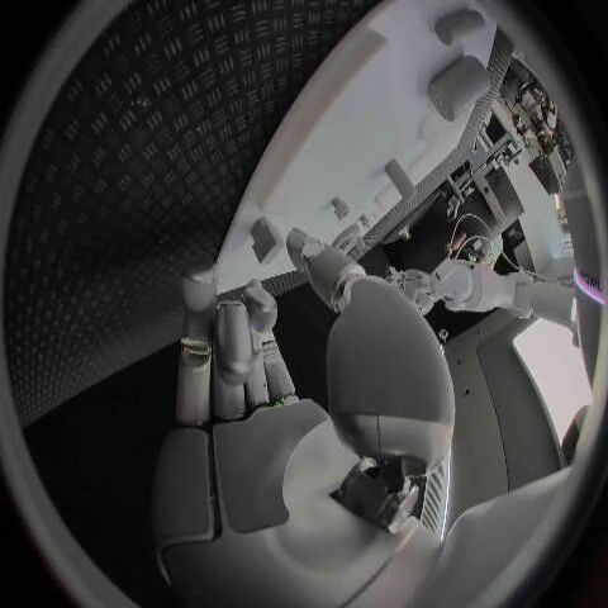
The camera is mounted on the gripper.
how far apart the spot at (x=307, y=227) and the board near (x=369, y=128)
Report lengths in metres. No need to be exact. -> 0.11 metres.
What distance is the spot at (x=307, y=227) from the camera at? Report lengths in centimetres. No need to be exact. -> 19 centimetres.
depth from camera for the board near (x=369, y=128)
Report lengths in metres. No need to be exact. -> 0.08 metres.
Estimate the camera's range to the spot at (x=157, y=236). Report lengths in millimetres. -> 81 millimetres.
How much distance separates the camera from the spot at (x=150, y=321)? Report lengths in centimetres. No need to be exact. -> 13 centimetres.
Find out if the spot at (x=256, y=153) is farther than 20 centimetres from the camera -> No.
